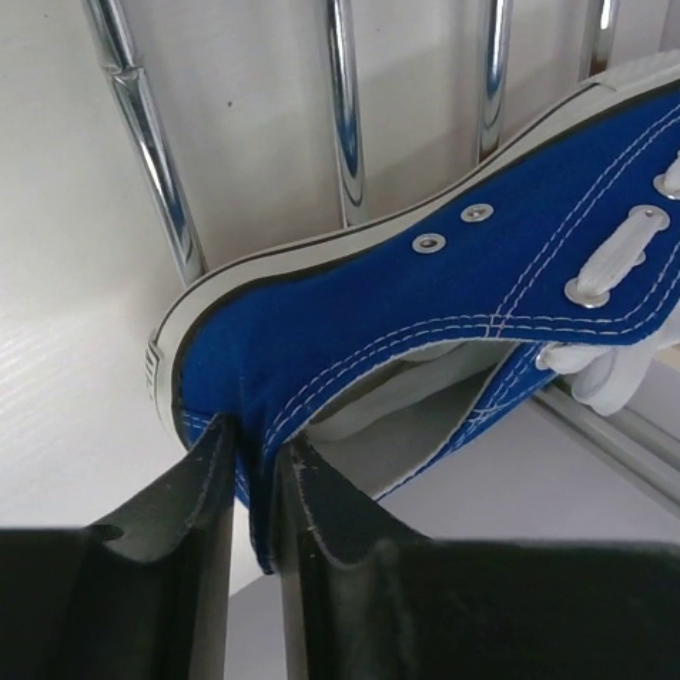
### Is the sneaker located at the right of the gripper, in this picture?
yes

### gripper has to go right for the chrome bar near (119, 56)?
no

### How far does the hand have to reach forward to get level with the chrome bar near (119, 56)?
0.073 metres along the approach axis.

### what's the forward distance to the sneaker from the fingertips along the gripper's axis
About 0.019 metres, forward only.

